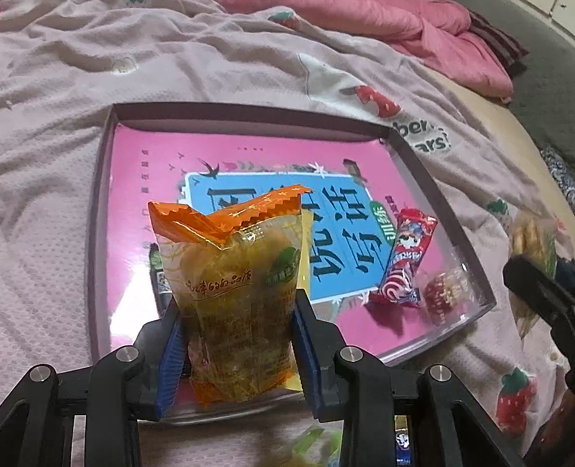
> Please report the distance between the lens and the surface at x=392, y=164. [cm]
31.9 cm
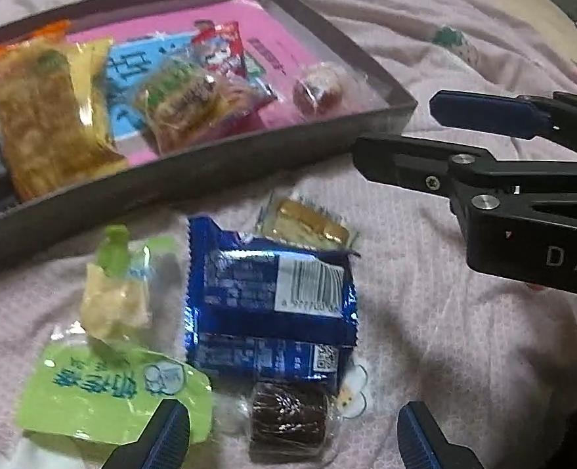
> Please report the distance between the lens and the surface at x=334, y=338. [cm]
15.3 cm
